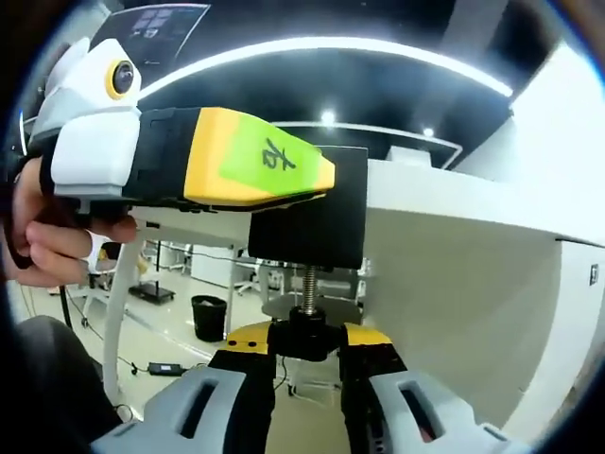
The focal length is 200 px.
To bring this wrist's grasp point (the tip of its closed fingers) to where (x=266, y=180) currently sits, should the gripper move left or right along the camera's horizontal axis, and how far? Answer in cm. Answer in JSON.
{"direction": "left", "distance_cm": 2.4}

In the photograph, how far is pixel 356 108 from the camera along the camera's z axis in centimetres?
261.8

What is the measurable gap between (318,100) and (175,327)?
3233 mm

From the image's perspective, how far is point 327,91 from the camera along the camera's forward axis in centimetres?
235.8

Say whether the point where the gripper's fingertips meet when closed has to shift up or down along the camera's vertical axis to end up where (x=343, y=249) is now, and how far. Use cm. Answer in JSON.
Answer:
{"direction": "up", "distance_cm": 4.7}

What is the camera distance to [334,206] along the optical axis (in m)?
0.080

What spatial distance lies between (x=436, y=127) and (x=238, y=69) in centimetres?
319.0

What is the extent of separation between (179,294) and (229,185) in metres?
2.448

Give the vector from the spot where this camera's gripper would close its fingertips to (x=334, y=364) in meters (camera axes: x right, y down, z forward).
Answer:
(0.128, 0.792, 0.884)

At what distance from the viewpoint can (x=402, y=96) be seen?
7.167 ft

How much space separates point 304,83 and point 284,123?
88.4 centimetres

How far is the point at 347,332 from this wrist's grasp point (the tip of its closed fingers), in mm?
39

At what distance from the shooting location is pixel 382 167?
8.3 cm

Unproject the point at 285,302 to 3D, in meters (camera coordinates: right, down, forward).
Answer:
(-0.132, 0.374, 0.938)

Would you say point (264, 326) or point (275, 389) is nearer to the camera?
point (264, 326)

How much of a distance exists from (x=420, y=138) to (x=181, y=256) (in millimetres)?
4617

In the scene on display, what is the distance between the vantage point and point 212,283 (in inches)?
107.33

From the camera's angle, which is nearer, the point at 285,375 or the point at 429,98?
the point at 285,375

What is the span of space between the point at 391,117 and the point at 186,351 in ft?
12.107

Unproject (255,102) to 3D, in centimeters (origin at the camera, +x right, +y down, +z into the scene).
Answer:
(-89.0, -198.2, 264.5)

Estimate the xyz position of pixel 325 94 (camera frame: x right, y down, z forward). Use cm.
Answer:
(20.3, -192.0, 241.9)

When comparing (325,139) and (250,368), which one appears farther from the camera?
(325,139)

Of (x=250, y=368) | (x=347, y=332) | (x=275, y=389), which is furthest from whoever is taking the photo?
(x=275, y=389)

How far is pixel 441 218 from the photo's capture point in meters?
0.081

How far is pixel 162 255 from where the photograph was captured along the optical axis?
2.776 m

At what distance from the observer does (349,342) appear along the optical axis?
80 mm

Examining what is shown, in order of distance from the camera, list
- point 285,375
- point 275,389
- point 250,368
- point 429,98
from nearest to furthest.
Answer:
point 250,368
point 275,389
point 285,375
point 429,98
